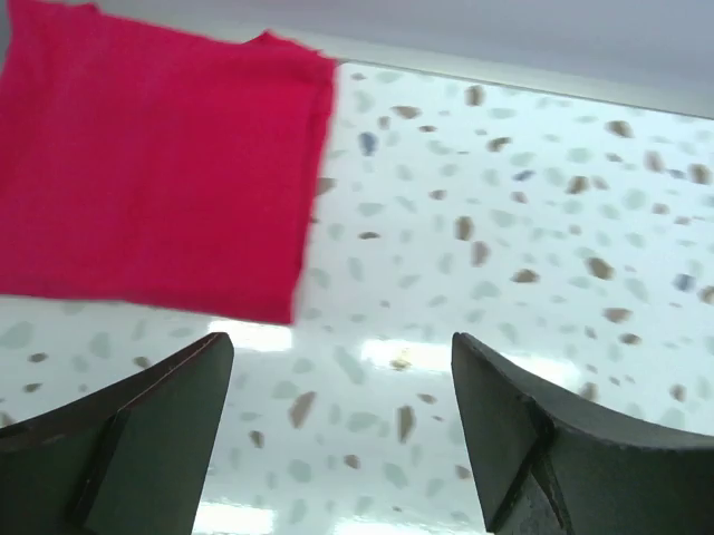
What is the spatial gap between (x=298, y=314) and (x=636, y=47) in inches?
13.63

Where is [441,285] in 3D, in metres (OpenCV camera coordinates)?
(0.058, 0.011, 0.331)

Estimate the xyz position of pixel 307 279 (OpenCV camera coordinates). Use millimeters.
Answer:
(-42, 6, 325)

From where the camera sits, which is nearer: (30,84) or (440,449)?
(440,449)

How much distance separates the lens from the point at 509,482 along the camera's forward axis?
0.093 m

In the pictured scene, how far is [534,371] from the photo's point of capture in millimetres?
322

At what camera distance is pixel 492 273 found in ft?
1.100

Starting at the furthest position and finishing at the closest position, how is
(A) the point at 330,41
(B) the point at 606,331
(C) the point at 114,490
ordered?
1. (A) the point at 330,41
2. (B) the point at 606,331
3. (C) the point at 114,490

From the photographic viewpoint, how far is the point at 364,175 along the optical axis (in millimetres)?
346

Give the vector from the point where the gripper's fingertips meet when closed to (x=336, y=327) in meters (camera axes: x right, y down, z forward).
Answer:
(-0.012, 0.017, 0.171)

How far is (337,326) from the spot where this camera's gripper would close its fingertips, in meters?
0.172

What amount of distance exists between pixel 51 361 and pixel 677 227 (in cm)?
49.0

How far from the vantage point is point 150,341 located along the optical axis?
308 millimetres

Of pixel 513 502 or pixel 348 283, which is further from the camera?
pixel 348 283

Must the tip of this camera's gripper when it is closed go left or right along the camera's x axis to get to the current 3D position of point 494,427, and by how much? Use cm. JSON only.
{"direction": "right", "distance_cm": 3.9}

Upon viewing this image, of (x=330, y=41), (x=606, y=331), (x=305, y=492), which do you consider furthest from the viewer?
(x=330, y=41)

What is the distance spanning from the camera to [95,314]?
0.309 meters

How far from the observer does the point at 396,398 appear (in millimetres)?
311

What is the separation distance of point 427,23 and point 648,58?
188 mm

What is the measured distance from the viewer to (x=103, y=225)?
316 mm

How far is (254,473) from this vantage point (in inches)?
11.59

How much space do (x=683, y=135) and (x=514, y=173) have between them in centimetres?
15.9

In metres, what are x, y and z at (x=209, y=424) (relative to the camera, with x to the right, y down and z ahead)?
(-0.045, 0.044, 0.125)

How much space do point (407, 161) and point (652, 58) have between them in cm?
22.5

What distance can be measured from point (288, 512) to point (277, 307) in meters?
0.139

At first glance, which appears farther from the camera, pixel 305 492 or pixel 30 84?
pixel 30 84

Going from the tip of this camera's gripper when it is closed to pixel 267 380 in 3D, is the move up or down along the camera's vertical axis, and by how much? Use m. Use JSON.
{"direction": "down", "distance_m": 0.053}
